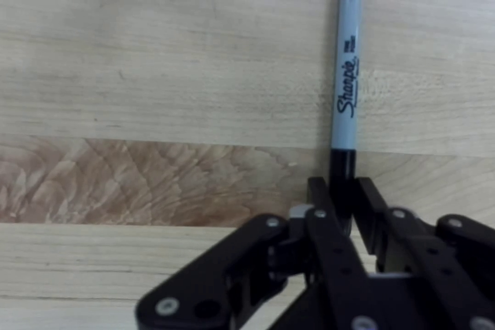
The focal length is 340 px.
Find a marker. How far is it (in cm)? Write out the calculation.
Location: (343, 148)
Endpoints: (332, 115), (356, 117)
Span in the image = √((356 - 332)² + (117 - 115)²) = 24 px
Real span ≈ 1.2 cm
Depth = focal length · real span / span in the image = 340 · 1.2 / 24 = 17.0 cm
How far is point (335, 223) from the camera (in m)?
0.121
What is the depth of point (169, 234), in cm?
17.1
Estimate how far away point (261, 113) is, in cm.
16.9
